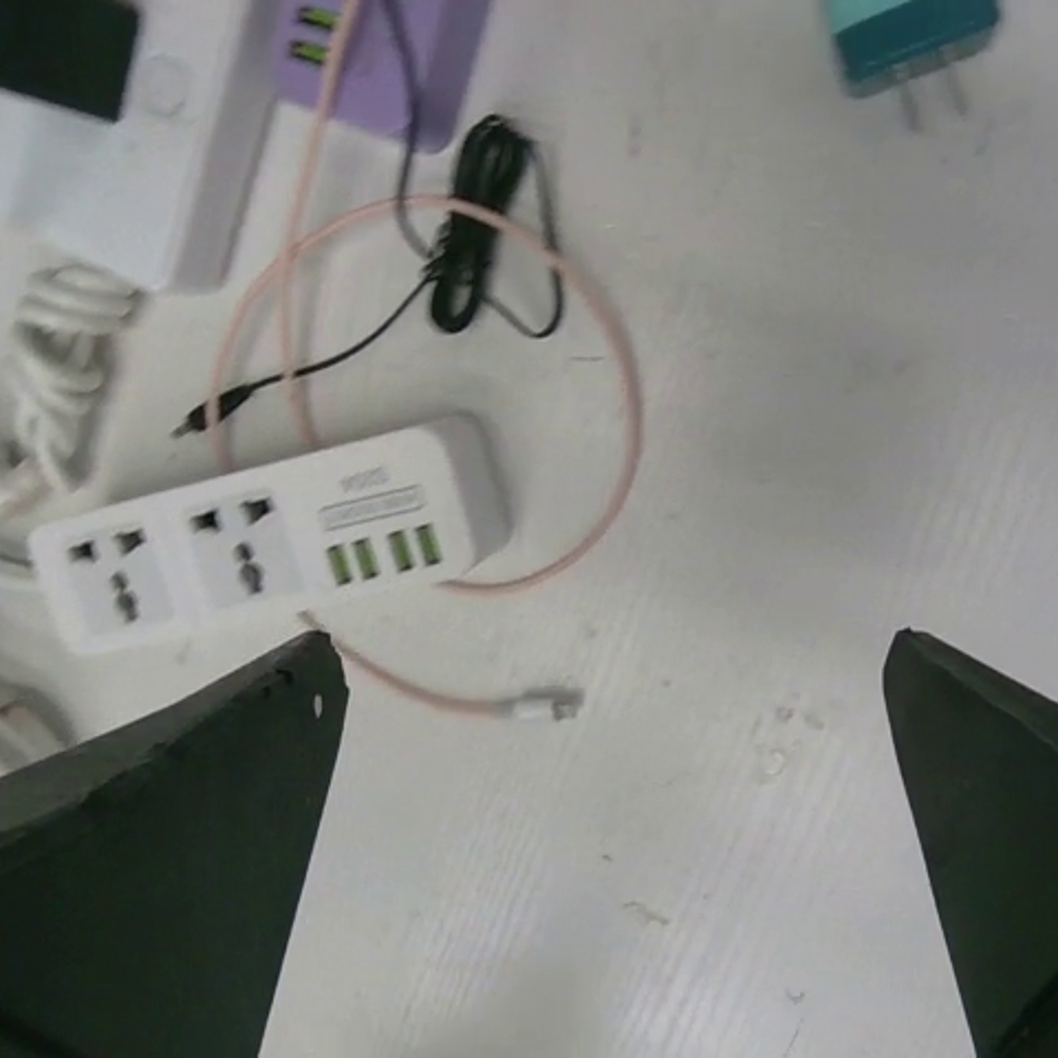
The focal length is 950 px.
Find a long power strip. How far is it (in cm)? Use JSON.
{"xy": [360, 519], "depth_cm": 29.4}
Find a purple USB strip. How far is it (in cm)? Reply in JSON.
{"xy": [373, 100], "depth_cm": 27.1}
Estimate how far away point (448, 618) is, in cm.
33.3
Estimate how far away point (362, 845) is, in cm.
36.1
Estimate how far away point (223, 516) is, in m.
0.305
